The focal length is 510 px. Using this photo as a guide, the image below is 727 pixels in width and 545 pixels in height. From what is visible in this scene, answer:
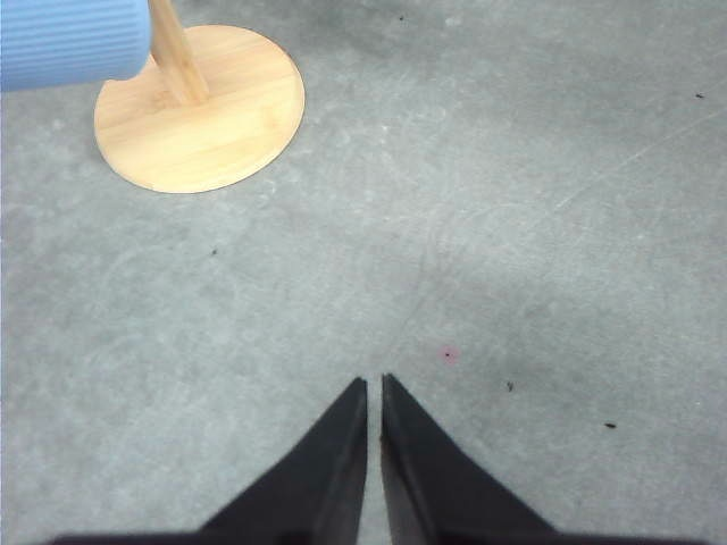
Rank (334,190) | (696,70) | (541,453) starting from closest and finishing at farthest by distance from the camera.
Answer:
(541,453), (334,190), (696,70)

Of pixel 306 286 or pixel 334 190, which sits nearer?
pixel 306 286

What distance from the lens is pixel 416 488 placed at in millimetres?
77

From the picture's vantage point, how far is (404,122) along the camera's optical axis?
364mm

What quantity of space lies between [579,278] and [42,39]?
0.29 metres

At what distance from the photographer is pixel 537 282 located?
0.30 meters

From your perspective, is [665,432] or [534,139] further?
[534,139]

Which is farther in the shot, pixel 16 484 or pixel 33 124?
pixel 33 124

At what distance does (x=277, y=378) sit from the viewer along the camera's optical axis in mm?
287

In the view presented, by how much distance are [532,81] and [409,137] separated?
4.01 inches

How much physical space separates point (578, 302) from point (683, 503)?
11.0 cm

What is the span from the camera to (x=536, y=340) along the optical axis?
28.8 cm

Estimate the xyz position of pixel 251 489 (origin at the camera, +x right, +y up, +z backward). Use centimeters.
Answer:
(-1.8, -3.3, -7.7)

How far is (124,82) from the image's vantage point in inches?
14.87

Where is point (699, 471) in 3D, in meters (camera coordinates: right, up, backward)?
(0.161, -0.099, -0.254)

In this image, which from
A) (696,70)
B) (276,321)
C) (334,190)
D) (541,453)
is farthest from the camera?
(696,70)

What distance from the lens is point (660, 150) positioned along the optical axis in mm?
341

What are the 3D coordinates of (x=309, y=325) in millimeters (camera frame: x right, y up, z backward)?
(-37, -32, -300)

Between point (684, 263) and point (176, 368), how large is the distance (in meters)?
0.30

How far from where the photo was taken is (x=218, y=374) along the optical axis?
0.951 ft

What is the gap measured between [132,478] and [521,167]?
11.55 inches

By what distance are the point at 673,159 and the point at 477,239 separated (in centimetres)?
14.2

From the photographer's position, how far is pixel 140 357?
0.30 meters
